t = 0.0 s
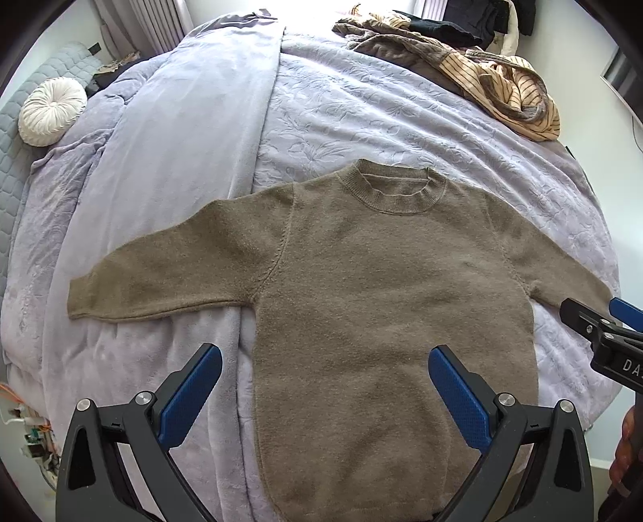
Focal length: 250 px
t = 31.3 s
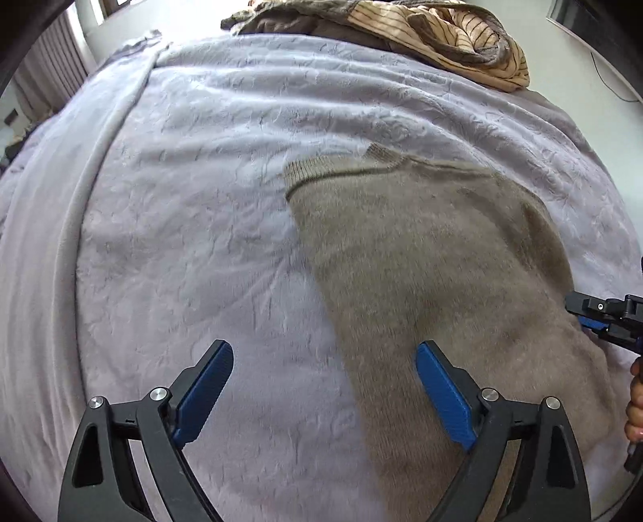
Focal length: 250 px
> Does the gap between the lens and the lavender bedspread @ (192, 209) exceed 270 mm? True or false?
false
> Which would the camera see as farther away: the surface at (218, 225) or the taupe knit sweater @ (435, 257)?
surface at (218, 225)
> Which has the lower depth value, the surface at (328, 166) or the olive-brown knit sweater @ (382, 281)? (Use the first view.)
olive-brown knit sweater @ (382, 281)
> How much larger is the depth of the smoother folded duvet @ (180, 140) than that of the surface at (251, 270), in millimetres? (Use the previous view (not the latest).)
75
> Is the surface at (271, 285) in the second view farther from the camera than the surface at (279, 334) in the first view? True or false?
false
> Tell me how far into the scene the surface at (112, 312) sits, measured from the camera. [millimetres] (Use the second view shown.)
163
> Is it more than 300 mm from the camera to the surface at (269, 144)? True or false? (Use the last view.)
false
